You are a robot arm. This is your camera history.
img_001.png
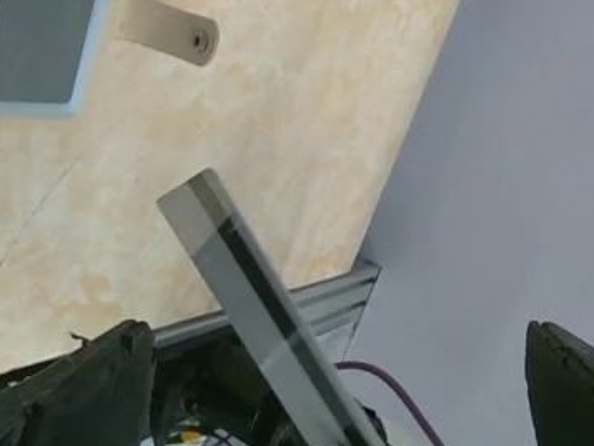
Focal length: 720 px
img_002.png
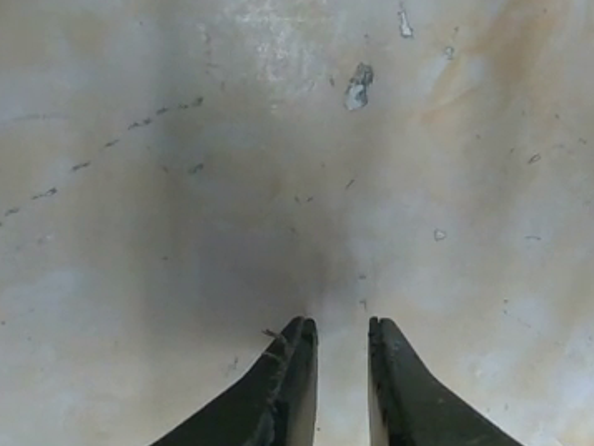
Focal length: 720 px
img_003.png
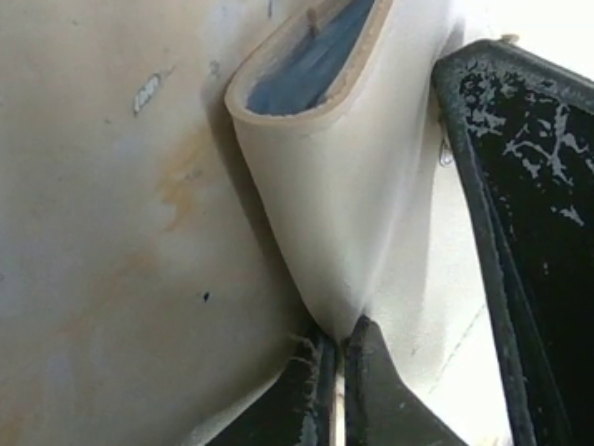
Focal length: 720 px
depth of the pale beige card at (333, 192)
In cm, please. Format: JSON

{"estimate_cm": 10.9}

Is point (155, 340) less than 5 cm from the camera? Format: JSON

{"estimate": false}

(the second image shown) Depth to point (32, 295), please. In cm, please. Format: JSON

{"estimate_cm": 12.9}

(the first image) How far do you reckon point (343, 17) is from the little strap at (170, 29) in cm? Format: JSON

{"estimate_cm": 20.3}

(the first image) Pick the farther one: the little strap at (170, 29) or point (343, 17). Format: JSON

{"estimate": "point (343, 17)"}

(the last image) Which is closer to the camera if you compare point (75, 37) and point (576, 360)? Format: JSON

{"estimate": "point (75, 37)"}

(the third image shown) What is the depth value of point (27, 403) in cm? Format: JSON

{"estimate_cm": 9.2}

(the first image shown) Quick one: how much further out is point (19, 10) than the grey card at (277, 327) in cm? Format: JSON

{"estimate_cm": 11.6}

